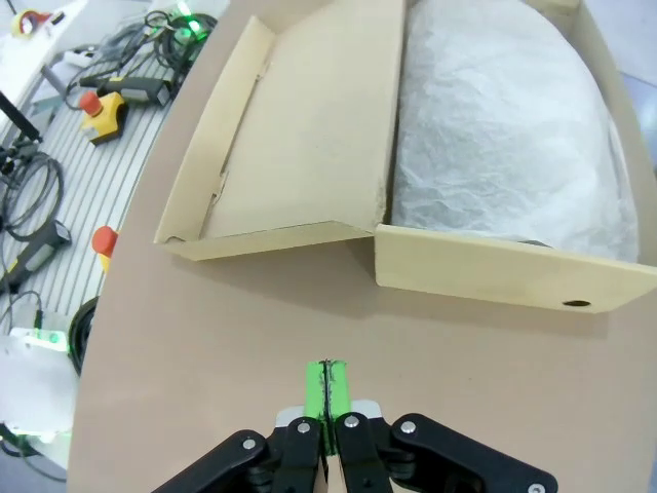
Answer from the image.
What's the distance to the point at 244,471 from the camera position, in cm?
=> 8.7 cm
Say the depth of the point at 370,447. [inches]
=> 3.4 in
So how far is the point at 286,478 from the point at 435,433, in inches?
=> 1.6 in
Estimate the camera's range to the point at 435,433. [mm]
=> 89 mm
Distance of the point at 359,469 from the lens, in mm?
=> 79 mm
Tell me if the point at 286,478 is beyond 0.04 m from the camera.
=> Yes
